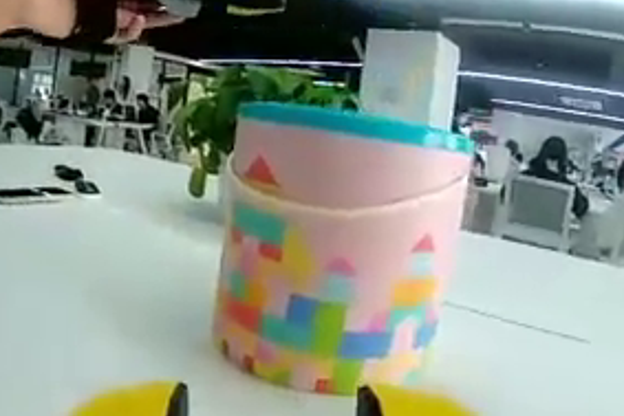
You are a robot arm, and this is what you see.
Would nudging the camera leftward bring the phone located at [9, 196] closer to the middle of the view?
yes
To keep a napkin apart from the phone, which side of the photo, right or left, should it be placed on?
right
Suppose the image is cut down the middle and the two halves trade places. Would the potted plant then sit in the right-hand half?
yes
